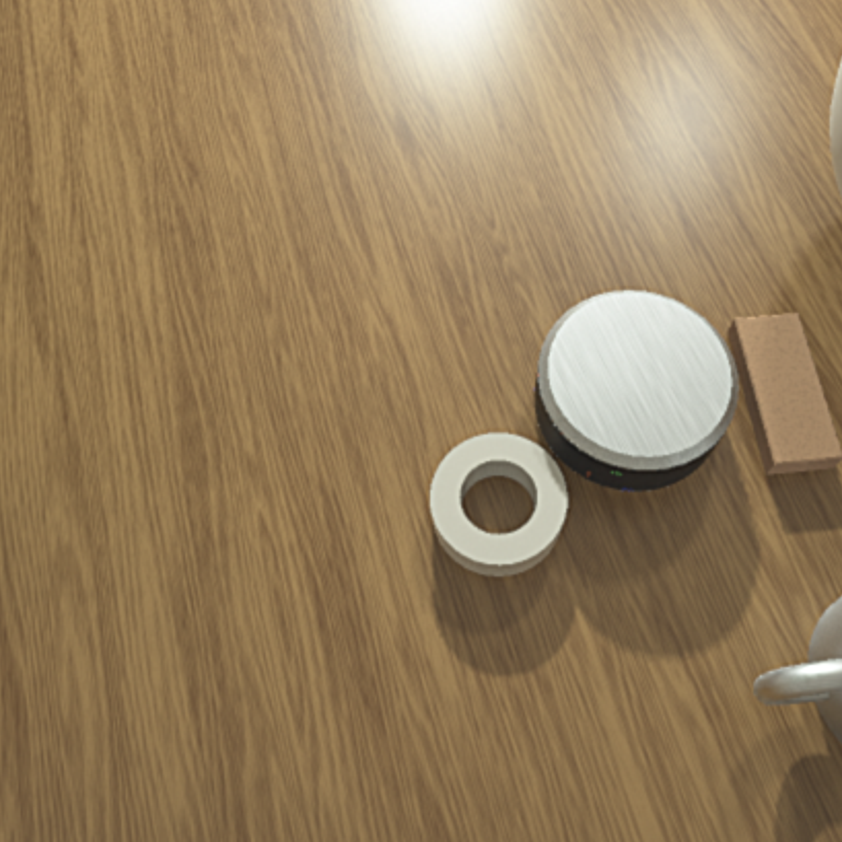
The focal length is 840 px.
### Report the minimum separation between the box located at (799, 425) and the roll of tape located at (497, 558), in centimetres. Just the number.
9

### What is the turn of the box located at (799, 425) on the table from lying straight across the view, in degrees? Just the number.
86

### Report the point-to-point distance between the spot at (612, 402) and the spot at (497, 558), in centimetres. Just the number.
8

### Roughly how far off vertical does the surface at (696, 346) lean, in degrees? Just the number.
90

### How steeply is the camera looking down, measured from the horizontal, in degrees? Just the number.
66

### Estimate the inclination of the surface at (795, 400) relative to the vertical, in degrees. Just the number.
90

